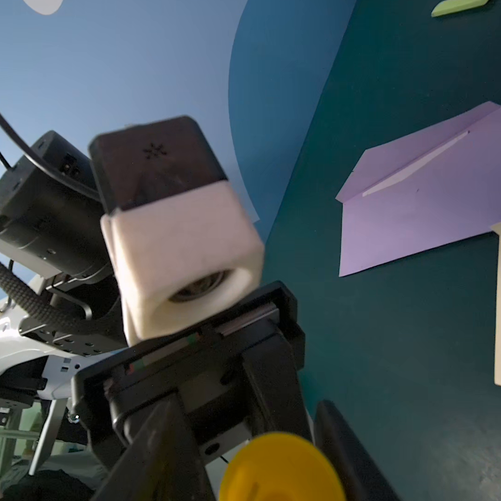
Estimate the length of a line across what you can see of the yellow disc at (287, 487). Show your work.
True span ≈ 2.6 cm
Edges: (220, 487), (341, 487)
Apparent span = 341 − 220 = 121 px
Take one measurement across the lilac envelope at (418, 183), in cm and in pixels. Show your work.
True span ≈ 12.9 cm
Edges: (404, 136), (438, 246)
Apparent span = √((438 − 404)² + (246 − 136)²) = 115 px
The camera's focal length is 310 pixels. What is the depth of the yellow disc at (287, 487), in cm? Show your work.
Depth = focal length × true span ÷ apparent span = 310 × 2.6 ÷ 121 = 6.7 cm
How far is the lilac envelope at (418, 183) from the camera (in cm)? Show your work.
Depth = focal length × true span ÷ apparent span = 310 × 12.9 ÷ 115 = 34.8 cm
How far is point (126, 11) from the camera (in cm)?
55.4
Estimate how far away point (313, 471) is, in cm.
6.7
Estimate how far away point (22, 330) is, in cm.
27.5
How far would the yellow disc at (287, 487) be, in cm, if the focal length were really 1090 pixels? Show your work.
Depth = focal length × true span ÷ apparent span = 1090 × 2.6 ÷ 121 = 23.4 cm
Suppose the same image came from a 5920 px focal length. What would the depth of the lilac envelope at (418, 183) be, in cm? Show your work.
Depth = focal length × true span ÷ apparent span = 5920 × 12.9 ÷ 115 = 664.1 cm
